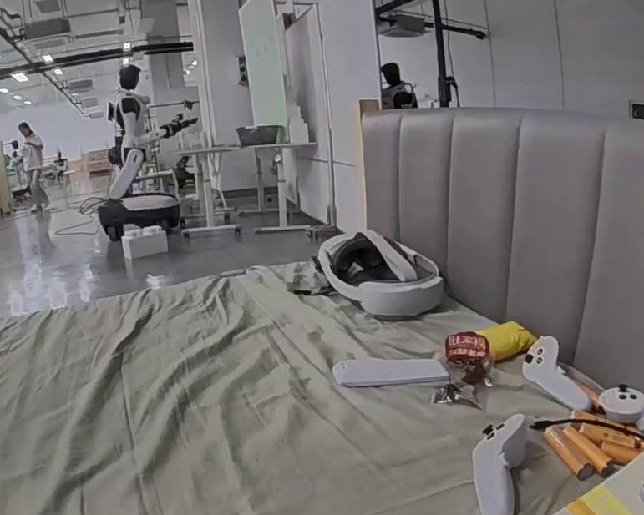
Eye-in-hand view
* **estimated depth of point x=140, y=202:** 151.6 inches.
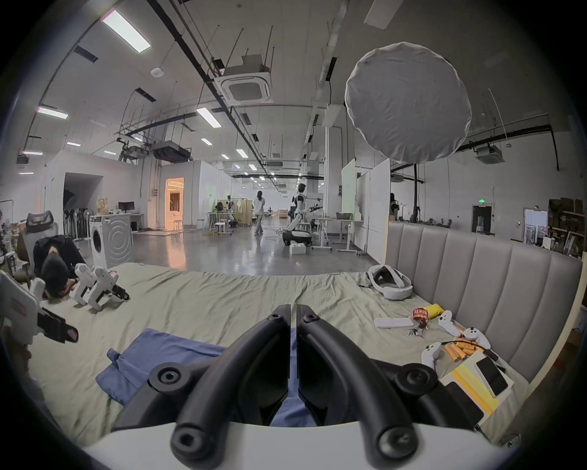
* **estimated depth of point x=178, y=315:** 20.2 inches.
